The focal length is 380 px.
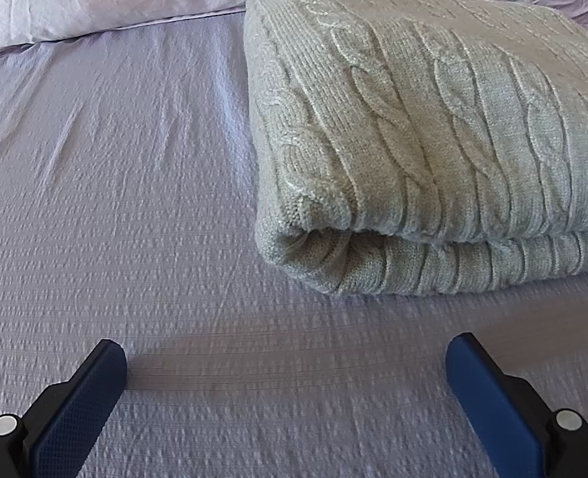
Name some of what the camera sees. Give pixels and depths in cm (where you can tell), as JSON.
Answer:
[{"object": "lilac bed sheet", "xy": [70, 214], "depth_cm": 13.8}, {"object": "grey cable-knit sweater", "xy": [463, 139]}]

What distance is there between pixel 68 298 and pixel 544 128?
163 millimetres

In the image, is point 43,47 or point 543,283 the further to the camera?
point 43,47

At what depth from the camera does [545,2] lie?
0.261 meters

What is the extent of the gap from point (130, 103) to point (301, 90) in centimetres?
12.8

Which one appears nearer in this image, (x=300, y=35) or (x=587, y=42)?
(x=300, y=35)

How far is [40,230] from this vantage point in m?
0.133

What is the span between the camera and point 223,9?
265mm

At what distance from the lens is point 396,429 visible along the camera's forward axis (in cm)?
9.3

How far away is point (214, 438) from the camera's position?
92 millimetres

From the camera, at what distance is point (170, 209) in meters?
0.140

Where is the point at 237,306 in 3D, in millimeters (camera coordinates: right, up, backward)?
(-17, -21, -116)

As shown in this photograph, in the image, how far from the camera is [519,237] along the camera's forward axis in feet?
0.345

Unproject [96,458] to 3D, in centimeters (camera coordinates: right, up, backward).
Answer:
(-5.5, -6.2, -8.5)

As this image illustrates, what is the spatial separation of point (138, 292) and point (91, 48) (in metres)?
0.224

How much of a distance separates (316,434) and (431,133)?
0.086m

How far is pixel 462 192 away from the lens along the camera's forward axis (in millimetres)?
94

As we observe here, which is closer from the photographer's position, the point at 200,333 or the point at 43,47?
the point at 200,333
